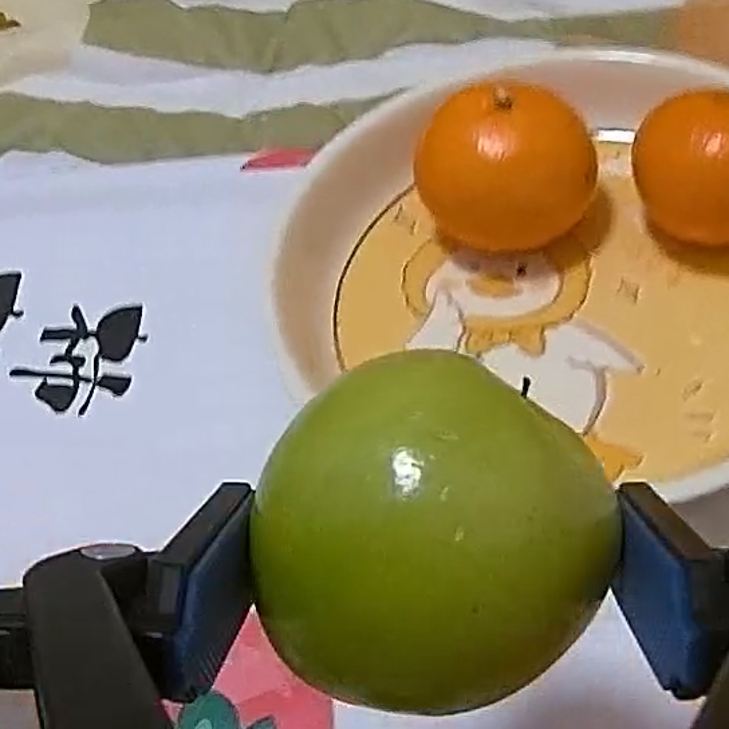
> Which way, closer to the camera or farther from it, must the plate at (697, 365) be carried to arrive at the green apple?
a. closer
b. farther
a.
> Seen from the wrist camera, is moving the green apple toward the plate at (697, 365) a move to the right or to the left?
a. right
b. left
a.
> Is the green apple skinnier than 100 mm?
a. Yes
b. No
a.
